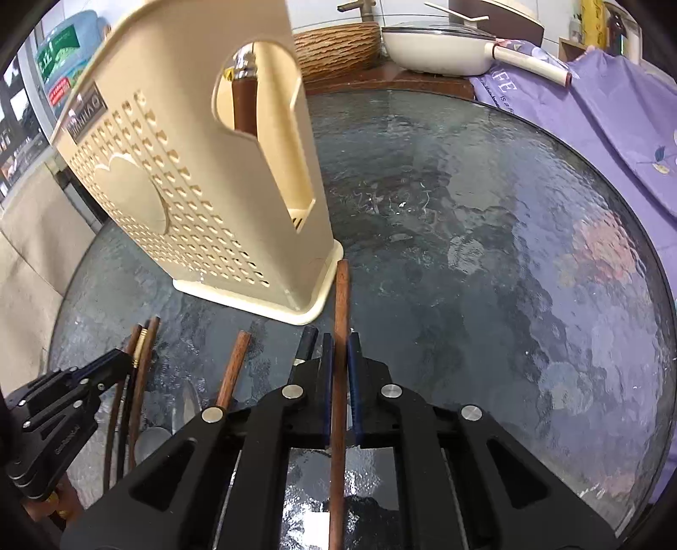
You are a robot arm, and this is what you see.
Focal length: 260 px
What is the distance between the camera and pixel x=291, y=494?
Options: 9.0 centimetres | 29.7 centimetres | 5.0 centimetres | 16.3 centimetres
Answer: 9.0 centimetres
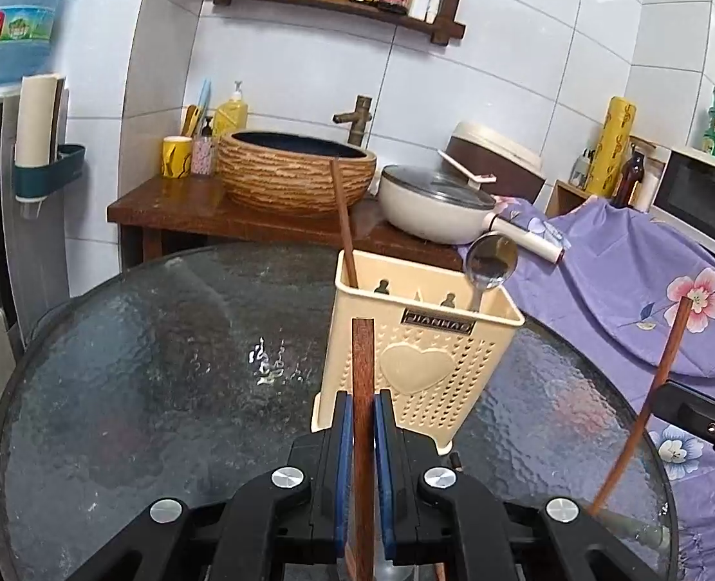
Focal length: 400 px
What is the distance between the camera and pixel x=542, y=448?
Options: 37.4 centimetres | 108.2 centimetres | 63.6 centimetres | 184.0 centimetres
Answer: 37.4 centimetres
